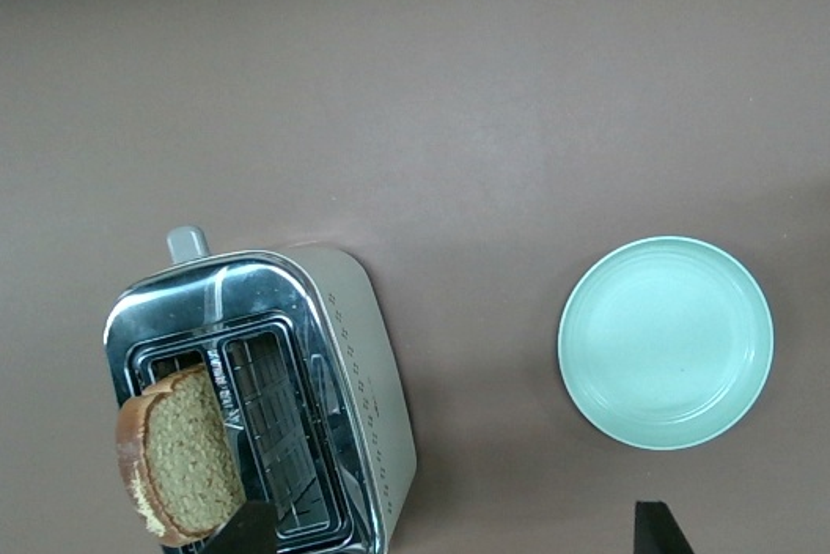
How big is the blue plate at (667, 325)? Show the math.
Real size ≈ 19.9 cm
Opposite edges: (558, 343), (772, 343)
Size in the image = 772 − 558 = 214 px
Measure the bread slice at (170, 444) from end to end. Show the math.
Real size ≈ 10.2 cm
Opposite edges: (153, 385), (199, 539)
Size in the image = √((199 − 153)² + (539 − 385)²) = 161 px
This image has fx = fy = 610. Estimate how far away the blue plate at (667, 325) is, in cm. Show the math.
Distance = focal length × real size / size in the image = 610 × 19.9 / 214 = 56.7 cm
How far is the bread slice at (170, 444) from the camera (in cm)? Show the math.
Distance = focal length × real size / size in the image = 610 × 10.2 / 161 = 38.6 cm
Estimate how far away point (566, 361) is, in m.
0.566
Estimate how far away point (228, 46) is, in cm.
56.3
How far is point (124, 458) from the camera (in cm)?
35.6
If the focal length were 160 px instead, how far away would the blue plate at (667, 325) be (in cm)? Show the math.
Distance = focal length × real size / size in the image = 160 × 19.9 / 214 = 14.9 cm
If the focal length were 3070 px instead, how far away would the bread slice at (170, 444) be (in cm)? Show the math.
Distance = focal length × real size / size in the image = 3070 × 10.2 / 161 = 194.5 cm
